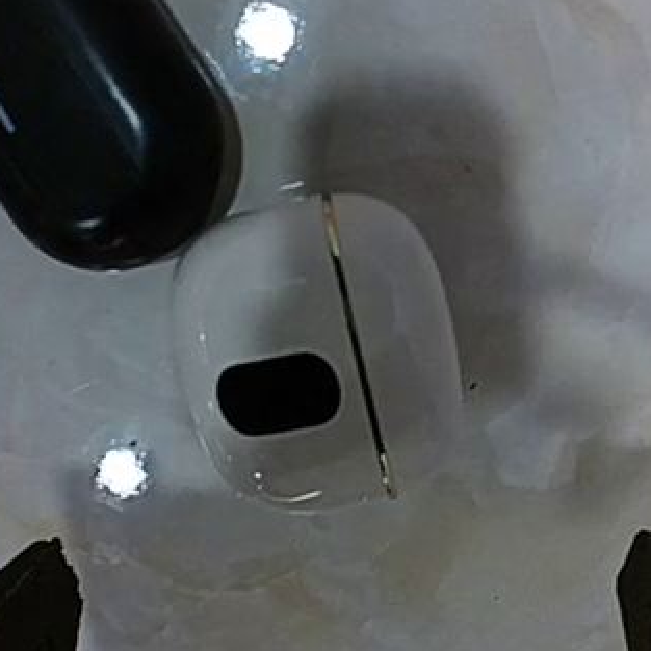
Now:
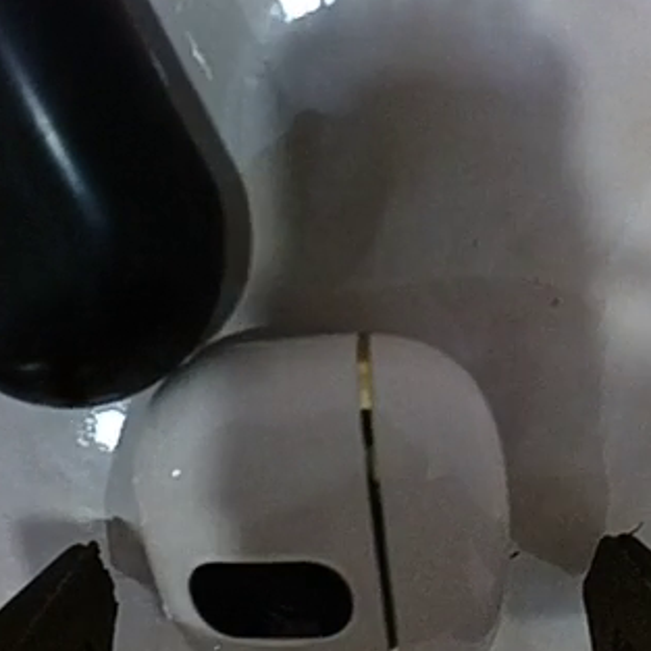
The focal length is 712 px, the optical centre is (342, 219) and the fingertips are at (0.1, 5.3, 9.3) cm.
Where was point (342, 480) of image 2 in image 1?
[322, 290]
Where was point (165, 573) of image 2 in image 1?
[198, 390]
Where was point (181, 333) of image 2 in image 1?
[199, 200]
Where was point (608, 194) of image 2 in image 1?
[494, 87]
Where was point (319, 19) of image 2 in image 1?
out of view
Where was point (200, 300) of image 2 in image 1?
[211, 175]
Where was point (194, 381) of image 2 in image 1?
[210, 239]
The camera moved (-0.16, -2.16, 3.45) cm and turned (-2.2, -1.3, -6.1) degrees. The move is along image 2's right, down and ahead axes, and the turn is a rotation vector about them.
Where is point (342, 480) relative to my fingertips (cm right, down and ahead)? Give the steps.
Same point in image 1: (322, 290)
Lens distortion: small
Corrected for the turn = (322, 290) rotated by (2.2, 1.3, 6.1) degrees = (332, 261)
Disparity in y = 261 - 480 = -219 px
Pixels from centre = 261 - 219 = 42 px
Depth = (focal length * move down - pixels from centre * move ahead) / disparity = (712 * (-2.16) - 42 * 3.45) / (-219) = (-1537.92 - 144.9) / (-219) = -1682.82 / (-219) = 7.7 cm
Right of the camera = (x - centre x) * depth / focal length = (342 - 342) * 7.7 / 712 = 0.0 cm
Down from the camera = (y - centre y) * depth / focal length = (480 - 219) * 7.7 / 712 = 2.8 cm
From the fingertips = (right, down, depth) - fingertips = (0.0, 2.8, 7.7) - (0.1, 5.3, 9.3) = (-0.1, -2.5, -1.6) cm
Is that point where the fingertips would close? no
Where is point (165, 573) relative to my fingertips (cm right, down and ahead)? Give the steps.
Same point in image 1: (198, 390)
Lens distortion: too large to triangulate
Depth ~ 7.5 cm
Right of the camera ~ -2.1 cm
Down from the camera ~ 4.2 cm
From the fingertips = (right, down, depth) - fingertips = (-2.1, 4.2, 7.5) - (0.1, 5.3, 9.3) = (-2.2, -1.1, -1.8) cm
Is that point where the fingertips would close? maybe
